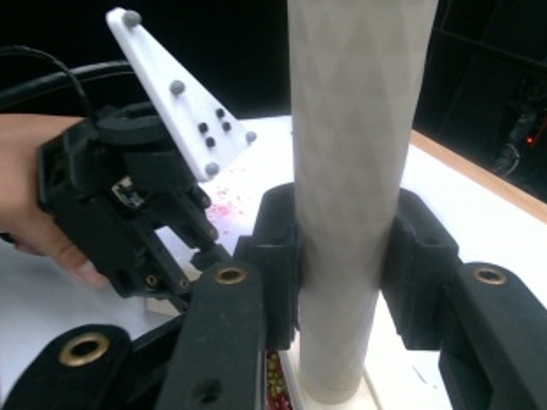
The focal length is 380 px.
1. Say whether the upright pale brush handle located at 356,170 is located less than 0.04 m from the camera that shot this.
No.
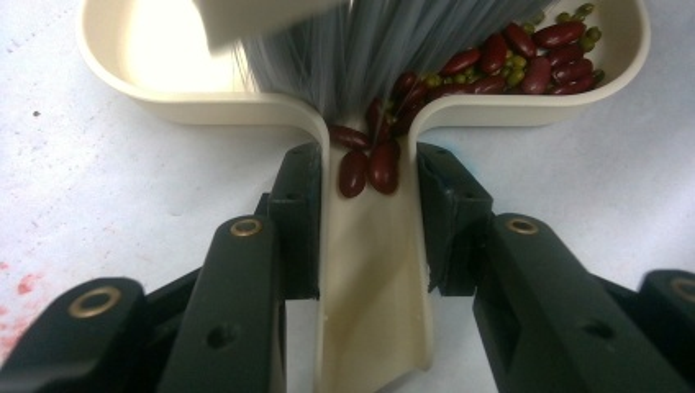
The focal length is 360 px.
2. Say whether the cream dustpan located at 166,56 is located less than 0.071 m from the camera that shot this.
No.
